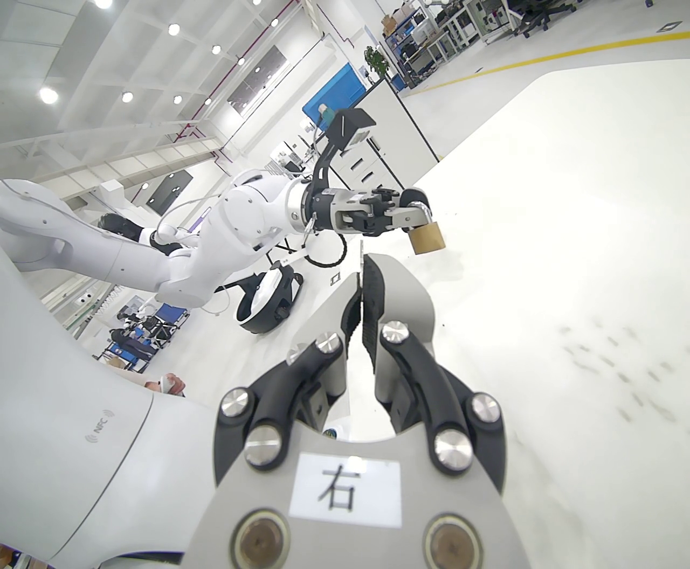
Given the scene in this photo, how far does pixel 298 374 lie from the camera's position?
0.253 feet

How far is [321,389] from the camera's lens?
0.083 metres

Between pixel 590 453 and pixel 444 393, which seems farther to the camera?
pixel 590 453

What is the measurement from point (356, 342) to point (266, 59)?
6.460 m

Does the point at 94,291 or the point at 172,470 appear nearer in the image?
the point at 172,470

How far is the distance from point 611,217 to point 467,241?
0.141 m

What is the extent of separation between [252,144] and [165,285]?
19.162ft

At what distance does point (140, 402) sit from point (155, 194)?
6.103m

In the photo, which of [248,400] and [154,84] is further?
[154,84]

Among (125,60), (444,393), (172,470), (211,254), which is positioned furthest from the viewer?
(125,60)

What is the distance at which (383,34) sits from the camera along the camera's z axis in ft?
13.722

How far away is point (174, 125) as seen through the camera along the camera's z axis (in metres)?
4.854

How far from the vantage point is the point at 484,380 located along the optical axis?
212 mm

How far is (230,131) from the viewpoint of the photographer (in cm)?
528.9

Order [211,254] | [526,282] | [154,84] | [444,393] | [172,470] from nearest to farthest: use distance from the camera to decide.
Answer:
[444,393] < [526,282] < [172,470] < [211,254] < [154,84]

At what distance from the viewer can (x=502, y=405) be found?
0.191 meters

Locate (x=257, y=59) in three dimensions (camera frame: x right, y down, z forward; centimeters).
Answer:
(-189.6, -415.0, 486.4)

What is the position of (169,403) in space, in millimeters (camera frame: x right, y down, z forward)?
(-258, 186, 344)

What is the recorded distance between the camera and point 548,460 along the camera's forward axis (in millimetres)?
152

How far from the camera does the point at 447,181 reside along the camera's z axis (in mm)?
483

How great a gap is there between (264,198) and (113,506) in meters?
0.391

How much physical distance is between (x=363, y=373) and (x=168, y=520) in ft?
0.885

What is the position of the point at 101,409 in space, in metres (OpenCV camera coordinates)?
(-0.295, 0.161, 0.273)
